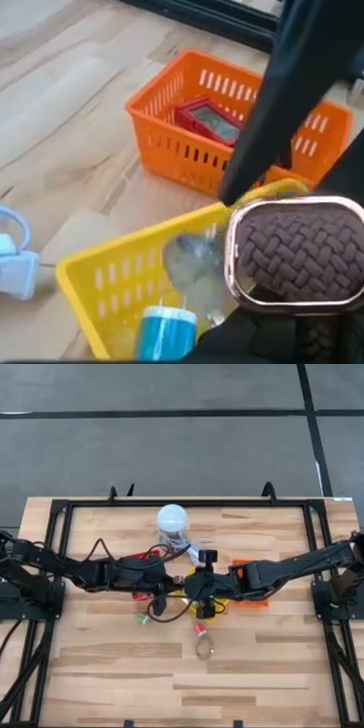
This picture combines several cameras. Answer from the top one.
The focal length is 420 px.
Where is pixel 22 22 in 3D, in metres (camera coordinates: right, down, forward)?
(-0.156, -0.161, 0.475)

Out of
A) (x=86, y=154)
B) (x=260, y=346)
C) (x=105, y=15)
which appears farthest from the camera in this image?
(x=105, y=15)

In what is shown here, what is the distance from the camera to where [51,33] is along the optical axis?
47.0 cm

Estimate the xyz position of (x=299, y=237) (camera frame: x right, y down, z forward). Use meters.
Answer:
(0.023, 0.011, 0.079)

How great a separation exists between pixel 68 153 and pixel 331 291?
11.54 inches

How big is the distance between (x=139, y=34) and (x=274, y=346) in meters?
0.484

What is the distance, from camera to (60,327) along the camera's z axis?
0.241 meters

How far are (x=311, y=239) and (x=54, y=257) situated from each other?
0.222 m

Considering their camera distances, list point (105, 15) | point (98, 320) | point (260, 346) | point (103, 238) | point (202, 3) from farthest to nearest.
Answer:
1. point (202, 3)
2. point (105, 15)
3. point (103, 238)
4. point (98, 320)
5. point (260, 346)

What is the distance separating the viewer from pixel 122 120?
1.251 feet

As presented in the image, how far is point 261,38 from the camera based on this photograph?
517 mm

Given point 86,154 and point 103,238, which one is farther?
point 86,154

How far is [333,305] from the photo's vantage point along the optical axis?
72 mm

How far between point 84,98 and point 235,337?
35.8cm

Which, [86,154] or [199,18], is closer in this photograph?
[86,154]

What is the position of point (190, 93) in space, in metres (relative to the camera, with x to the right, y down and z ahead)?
(0.010, -0.078, 0.385)

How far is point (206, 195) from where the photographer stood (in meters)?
0.327

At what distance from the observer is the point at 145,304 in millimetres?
251

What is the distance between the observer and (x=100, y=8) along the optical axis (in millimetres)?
530

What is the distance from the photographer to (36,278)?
0.857 feet

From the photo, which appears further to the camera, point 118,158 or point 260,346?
point 118,158

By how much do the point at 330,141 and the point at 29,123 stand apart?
0.797ft

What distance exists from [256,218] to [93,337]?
4.79 inches
